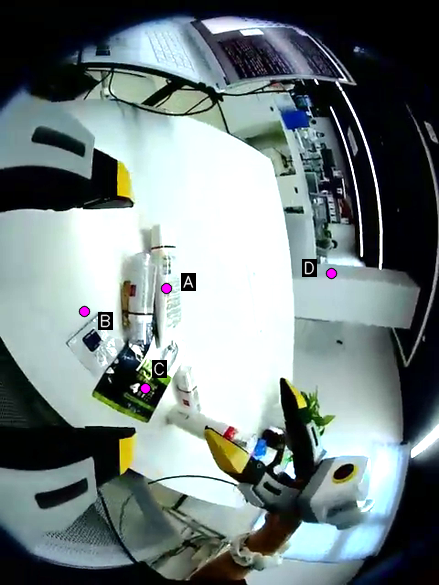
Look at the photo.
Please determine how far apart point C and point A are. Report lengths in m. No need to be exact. 0.16 m
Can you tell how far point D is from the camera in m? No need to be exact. 2.39 m
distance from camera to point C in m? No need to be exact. 0.27 m
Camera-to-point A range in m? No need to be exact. 0.27 m
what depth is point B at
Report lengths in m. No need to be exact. 0.20 m
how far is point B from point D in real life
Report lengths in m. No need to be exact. 2.93 m
